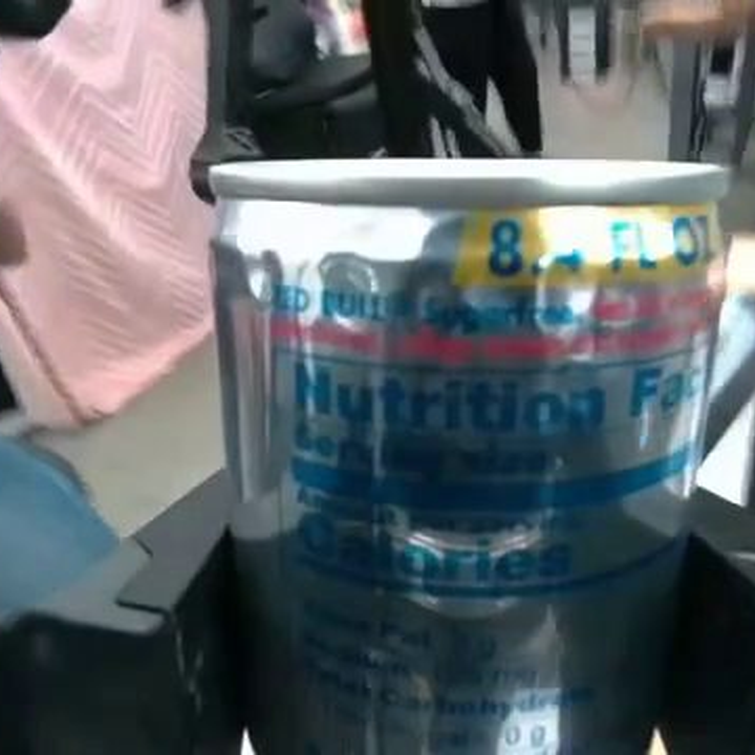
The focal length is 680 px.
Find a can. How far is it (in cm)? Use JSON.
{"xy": [475, 439], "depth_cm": 6.0}
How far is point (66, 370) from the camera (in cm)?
205.5
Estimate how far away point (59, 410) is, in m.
2.08
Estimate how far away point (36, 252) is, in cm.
196.0
